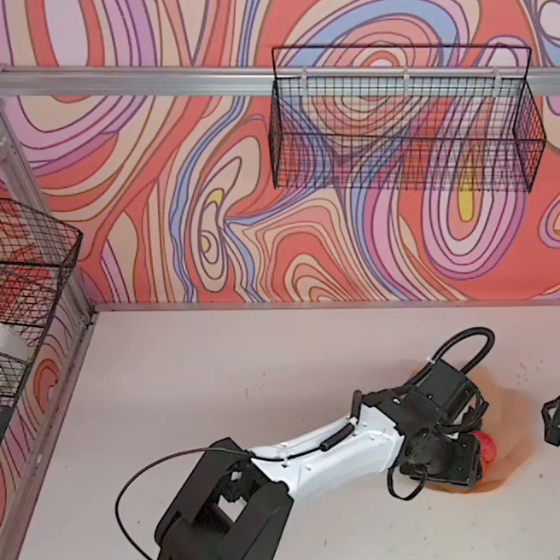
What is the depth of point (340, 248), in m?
1.187
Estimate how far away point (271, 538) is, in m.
0.532
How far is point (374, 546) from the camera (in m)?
0.920
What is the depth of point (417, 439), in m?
0.686
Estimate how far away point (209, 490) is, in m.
0.542
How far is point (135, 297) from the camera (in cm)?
125.9
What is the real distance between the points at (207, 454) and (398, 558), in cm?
45.5
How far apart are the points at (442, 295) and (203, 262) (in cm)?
47.9
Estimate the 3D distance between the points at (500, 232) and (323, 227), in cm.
33.0
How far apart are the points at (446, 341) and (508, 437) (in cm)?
30.0
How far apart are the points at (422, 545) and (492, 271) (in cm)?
57.2
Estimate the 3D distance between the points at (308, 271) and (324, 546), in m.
0.543
